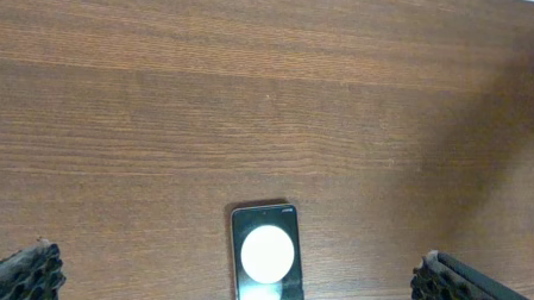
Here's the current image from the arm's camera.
> Whether the phone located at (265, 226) is to the gripper's right. Yes or no?
yes
> What's the depth of the phone in this frame? No need to be exact.
It's roughly 0.39m from the lens.
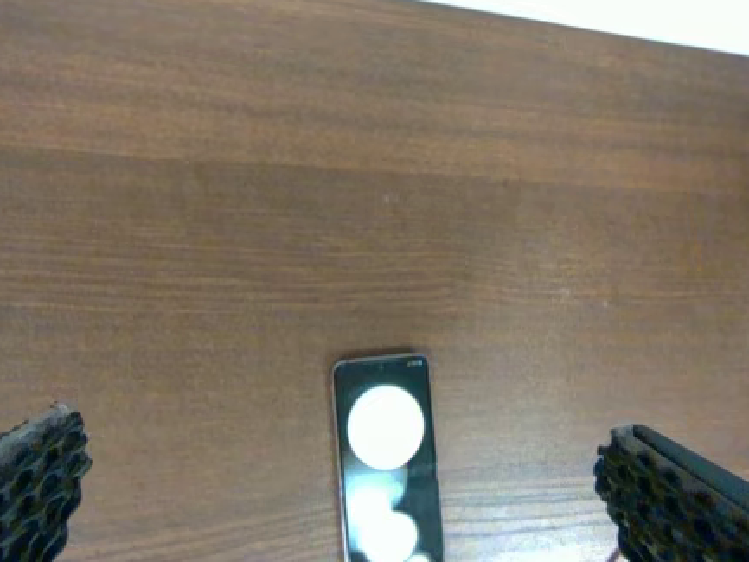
> Whether the phone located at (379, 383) is to the gripper's right. Yes or no?
yes
> What's the depth of the phone in this frame? No need to be exact.
It's roughly 0.39m from the lens.
